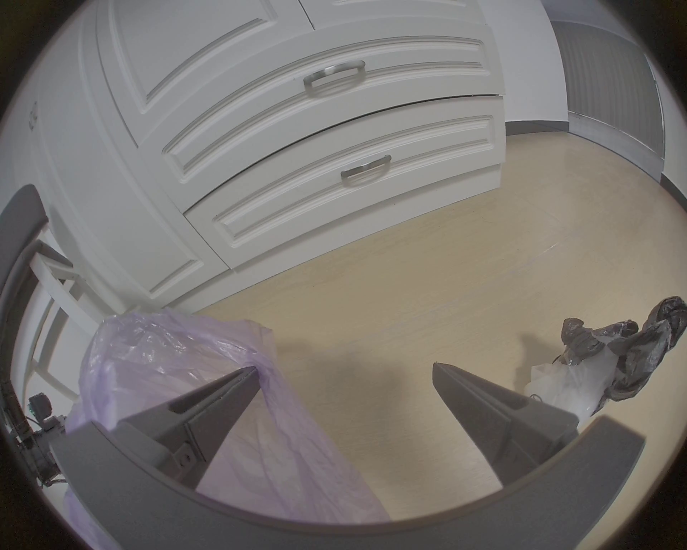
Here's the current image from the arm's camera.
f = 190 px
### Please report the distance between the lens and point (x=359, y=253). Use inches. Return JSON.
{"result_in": 17.1}

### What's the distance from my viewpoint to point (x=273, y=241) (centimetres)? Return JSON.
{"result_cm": 41.7}

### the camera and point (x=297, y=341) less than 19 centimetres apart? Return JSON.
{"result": false}

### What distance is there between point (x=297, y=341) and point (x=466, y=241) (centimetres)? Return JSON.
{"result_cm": 39.2}

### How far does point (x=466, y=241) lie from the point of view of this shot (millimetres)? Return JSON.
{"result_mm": 342}

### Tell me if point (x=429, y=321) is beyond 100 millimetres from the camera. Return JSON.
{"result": true}

